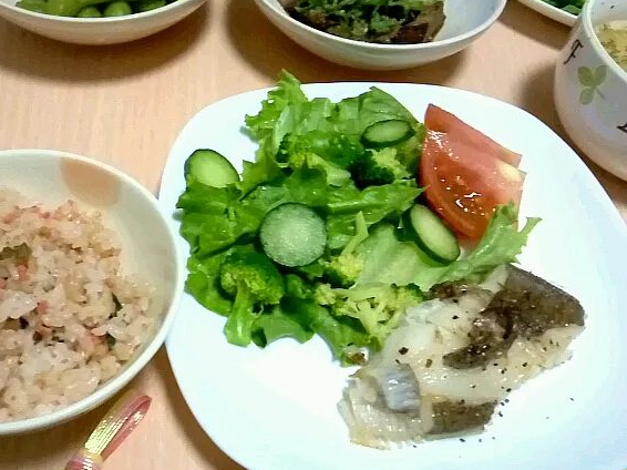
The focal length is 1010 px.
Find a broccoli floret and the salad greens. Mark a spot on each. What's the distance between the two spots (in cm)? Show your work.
Broccoli floret: at (248, 292), depth ≈ 44.5 cm
Salad greens: at (350, 215), depth ≈ 48.6 cm
Difference in the image plane ≈ 5.9 cm
Depth difference = 48.6 − 44.5 = 4.1 cm
Straight-line distance = √(difference in the image plane² + depth difference²) = √(5.9² + 4.1²) = 7.2 cm
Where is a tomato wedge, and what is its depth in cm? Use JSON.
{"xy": [465, 183], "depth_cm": 49.7}
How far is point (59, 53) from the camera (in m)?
0.559
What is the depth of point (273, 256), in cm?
45.8
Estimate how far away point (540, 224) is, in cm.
50.0
